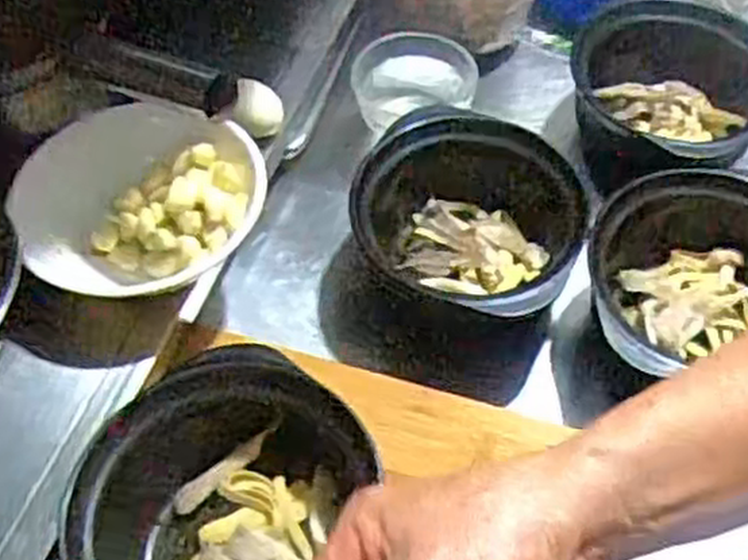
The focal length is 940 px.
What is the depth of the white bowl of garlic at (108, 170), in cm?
66.3
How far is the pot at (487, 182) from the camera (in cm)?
70.2
